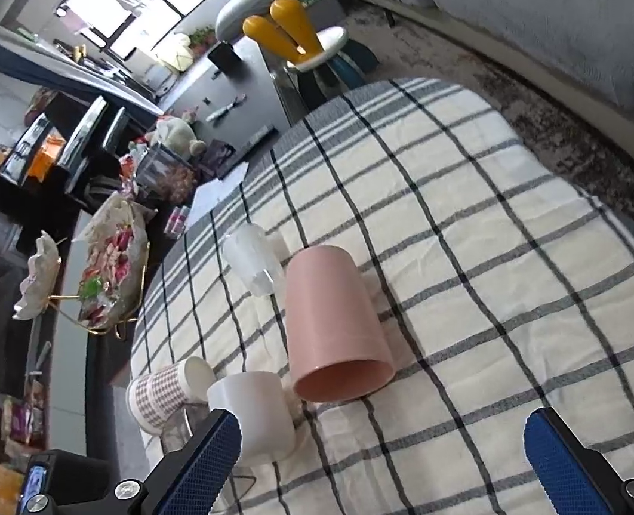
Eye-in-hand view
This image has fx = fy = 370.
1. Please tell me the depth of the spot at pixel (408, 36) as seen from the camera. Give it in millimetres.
Around 1400 mm.
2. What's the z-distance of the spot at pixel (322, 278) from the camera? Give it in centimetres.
It's 26.7 cm away.
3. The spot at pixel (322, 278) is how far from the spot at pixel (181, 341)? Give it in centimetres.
They're about 27.3 cm apart.
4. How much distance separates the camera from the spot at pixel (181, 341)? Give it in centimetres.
About 44.9 cm from the camera.
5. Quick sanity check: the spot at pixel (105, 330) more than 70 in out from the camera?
No
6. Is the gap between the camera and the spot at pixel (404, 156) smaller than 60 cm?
Yes
